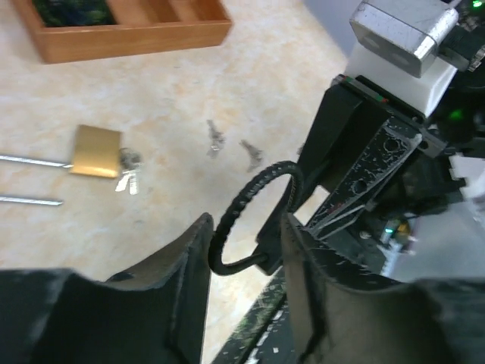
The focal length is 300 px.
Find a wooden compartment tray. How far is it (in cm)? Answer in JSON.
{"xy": [150, 26], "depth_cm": 36.4}
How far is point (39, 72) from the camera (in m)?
0.328
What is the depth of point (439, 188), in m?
0.405
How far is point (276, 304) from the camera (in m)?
0.381
